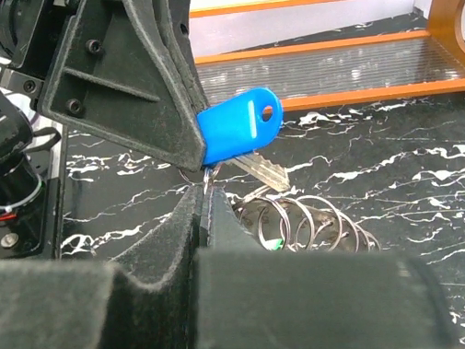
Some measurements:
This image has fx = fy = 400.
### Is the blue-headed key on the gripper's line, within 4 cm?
Yes.

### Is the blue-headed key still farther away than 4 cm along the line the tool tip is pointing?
No.

